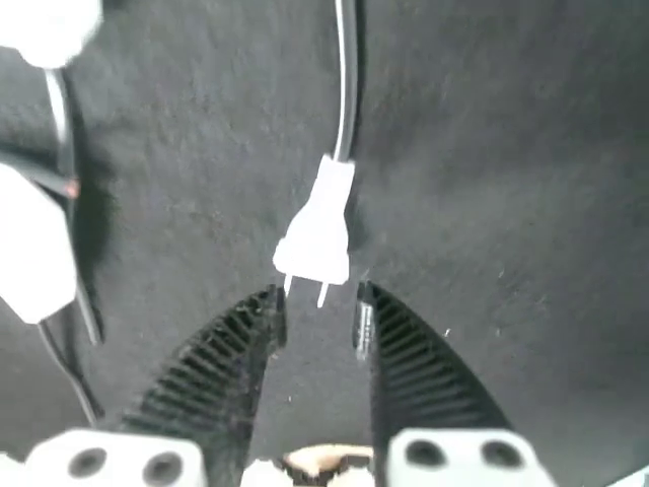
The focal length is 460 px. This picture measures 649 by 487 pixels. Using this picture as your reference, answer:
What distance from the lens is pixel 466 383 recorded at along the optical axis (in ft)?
0.305

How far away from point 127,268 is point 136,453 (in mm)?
106

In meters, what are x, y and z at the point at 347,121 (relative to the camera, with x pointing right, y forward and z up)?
(0.008, 0.127, 0.032)

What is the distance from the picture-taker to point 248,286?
17.3 cm

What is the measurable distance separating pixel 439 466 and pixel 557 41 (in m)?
0.100

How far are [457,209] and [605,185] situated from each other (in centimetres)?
4.2

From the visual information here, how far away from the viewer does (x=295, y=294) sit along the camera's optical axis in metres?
0.175

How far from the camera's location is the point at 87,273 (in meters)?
0.174

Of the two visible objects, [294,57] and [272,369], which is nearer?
[294,57]

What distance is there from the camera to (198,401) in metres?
0.089

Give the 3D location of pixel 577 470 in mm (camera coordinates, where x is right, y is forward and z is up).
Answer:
(141, 251, -127)

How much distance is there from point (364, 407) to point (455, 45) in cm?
17.0

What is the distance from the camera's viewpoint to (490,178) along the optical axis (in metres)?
0.137

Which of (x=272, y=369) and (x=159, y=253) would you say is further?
(x=272, y=369)

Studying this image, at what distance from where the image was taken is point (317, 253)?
0.156 m

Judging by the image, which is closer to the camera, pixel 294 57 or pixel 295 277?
pixel 294 57

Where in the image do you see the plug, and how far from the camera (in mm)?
(316, 236), 152 mm

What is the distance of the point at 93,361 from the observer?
8.30 inches
